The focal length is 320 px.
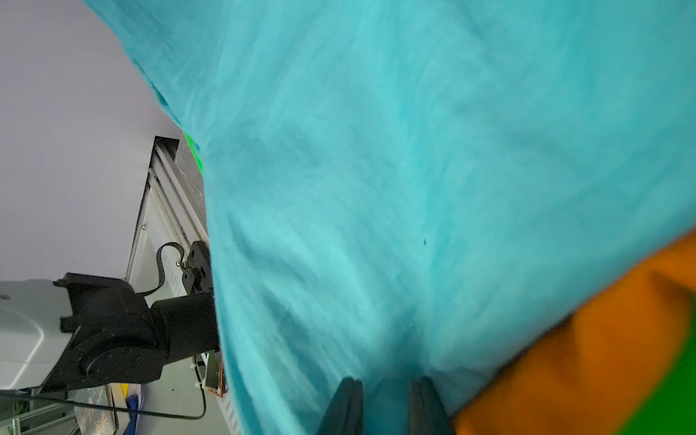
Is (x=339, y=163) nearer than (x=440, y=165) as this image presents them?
No

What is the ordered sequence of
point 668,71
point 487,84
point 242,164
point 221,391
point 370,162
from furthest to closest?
point 221,391
point 242,164
point 370,162
point 487,84
point 668,71

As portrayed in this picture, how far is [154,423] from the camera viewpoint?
536 millimetres

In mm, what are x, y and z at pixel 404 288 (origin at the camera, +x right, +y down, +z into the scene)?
(17, 20, 94)

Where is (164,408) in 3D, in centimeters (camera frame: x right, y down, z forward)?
(-27.3, 26.8, 50.8)

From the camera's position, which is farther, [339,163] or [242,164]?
[242,164]

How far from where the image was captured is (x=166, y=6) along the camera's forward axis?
0.193m

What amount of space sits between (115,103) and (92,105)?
0.083 feet

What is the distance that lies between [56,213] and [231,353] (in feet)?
1.831

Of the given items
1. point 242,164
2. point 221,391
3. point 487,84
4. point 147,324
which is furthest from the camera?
point 221,391

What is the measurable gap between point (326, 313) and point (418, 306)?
3.1 cm

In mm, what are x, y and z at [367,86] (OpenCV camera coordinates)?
(7, -39, 102)

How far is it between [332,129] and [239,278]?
6.4 cm

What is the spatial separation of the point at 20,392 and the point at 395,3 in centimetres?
37.8

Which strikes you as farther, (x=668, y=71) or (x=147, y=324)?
(x=147, y=324)

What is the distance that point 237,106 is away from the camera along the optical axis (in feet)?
0.517

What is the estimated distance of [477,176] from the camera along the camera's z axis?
7.2 cm

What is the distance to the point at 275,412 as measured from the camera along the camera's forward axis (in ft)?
0.350

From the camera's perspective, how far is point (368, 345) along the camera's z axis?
9.7 centimetres

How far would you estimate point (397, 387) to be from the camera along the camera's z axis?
3.66 inches

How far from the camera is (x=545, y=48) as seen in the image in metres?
0.060

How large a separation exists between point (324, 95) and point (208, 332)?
0.316 m

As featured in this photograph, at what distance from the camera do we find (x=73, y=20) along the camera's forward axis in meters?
0.411
